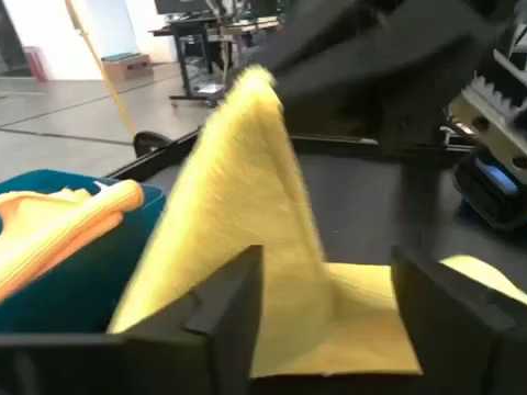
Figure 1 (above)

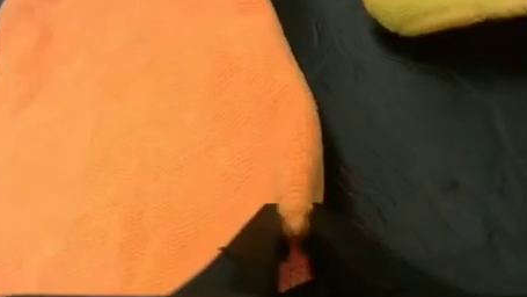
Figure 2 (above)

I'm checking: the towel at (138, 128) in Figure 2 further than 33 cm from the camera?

no

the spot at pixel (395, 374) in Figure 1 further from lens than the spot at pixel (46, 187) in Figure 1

no

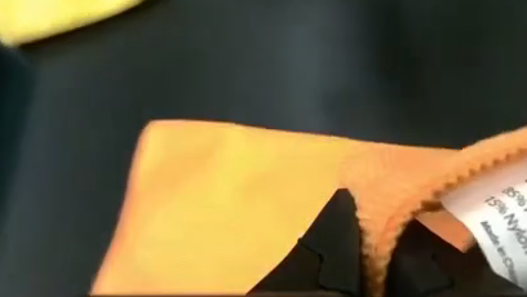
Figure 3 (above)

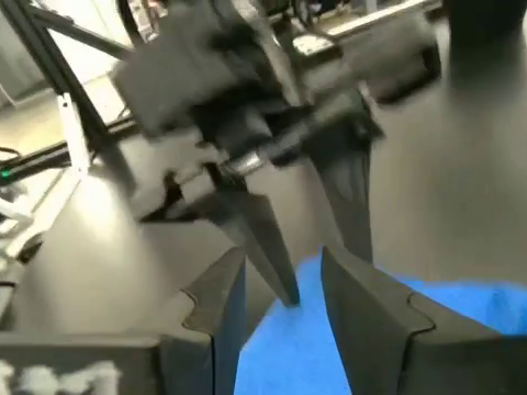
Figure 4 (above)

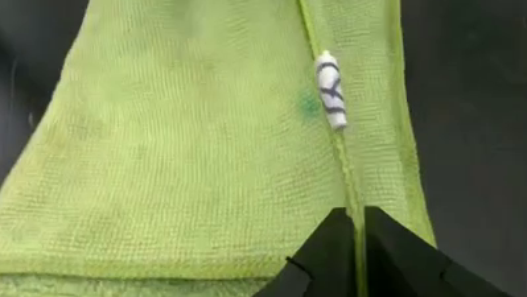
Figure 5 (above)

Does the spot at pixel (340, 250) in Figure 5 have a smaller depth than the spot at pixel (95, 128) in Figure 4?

yes

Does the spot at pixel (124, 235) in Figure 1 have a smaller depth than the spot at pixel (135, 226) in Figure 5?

no

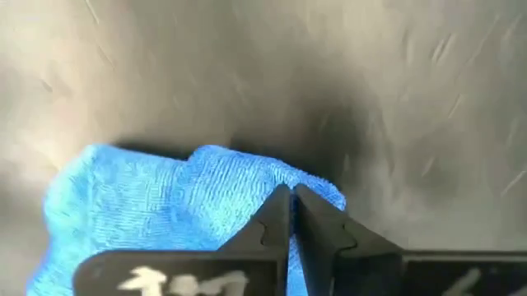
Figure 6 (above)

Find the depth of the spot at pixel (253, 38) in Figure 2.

16.4 cm

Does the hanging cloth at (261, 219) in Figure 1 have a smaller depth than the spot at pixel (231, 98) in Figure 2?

yes

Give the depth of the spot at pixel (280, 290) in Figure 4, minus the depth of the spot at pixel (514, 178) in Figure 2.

9.3 cm

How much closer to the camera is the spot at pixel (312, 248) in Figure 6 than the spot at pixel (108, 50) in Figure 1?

492.9 cm

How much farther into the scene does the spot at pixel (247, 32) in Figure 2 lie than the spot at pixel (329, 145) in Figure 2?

3.6 cm

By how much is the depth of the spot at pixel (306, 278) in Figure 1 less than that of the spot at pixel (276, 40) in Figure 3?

20.3 cm

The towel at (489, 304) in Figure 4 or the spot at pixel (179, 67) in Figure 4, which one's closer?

the spot at pixel (179, 67) in Figure 4

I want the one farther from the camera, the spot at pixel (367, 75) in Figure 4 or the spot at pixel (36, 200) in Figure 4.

the spot at pixel (36, 200) in Figure 4

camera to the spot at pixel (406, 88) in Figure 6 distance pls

11.3 cm

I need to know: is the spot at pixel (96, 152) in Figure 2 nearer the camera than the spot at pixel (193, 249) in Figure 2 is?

no

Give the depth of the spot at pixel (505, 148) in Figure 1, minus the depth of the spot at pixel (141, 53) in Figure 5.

-6.5 cm

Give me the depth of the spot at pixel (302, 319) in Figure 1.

12.3 cm

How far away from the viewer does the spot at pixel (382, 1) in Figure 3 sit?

29.8 cm

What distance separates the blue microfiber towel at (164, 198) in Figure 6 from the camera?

11.6 cm

